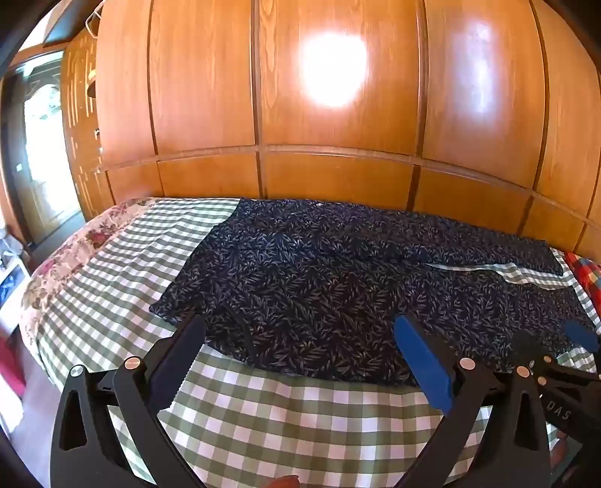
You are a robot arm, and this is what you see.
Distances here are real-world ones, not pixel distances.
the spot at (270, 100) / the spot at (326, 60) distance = 17.2 cm
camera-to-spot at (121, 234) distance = 48.0 cm
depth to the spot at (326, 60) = 39.4 cm
